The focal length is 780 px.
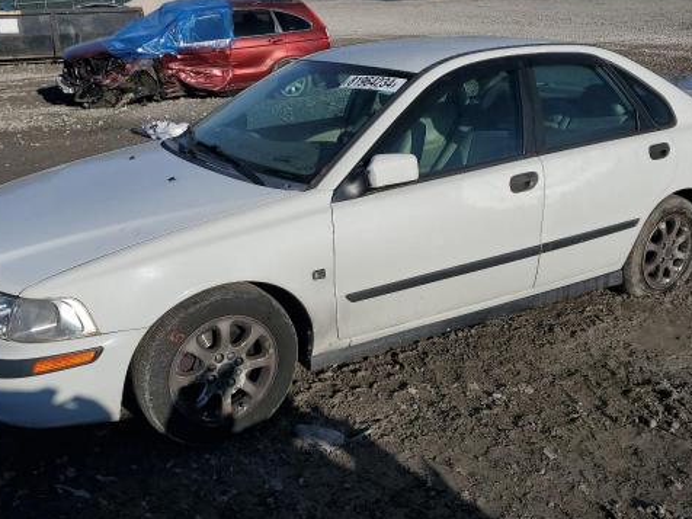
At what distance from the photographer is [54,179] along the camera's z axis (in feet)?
12.8

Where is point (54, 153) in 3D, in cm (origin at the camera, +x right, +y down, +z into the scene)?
(-334, -122, 888)

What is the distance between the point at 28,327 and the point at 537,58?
2.79 meters

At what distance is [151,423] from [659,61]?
1462cm

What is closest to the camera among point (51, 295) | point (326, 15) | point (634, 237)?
point (51, 295)

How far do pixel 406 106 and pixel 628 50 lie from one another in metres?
15.5

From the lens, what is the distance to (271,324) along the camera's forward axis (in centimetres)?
325

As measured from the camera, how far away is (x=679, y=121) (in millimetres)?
4443

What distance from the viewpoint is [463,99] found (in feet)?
12.5

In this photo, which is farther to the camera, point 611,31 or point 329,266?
point 611,31

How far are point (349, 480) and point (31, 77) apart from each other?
49.7 ft

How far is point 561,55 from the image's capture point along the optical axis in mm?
4181

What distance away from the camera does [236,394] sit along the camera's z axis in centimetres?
332

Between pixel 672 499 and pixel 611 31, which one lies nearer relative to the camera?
pixel 672 499

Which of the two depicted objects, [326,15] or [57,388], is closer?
[57,388]

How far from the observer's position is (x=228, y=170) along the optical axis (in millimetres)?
3639

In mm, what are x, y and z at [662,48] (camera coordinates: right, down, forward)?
(6985, -4662, 17399)

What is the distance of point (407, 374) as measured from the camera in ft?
12.8

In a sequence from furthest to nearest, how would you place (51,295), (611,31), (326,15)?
(326,15)
(611,31)
(51,295)

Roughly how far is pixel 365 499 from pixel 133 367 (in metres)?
1.02

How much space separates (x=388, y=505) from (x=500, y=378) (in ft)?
3.78

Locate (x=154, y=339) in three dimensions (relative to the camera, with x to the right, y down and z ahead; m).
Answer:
(-0.73, 0.31, 3.00)

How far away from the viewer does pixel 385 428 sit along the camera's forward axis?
11.2ft
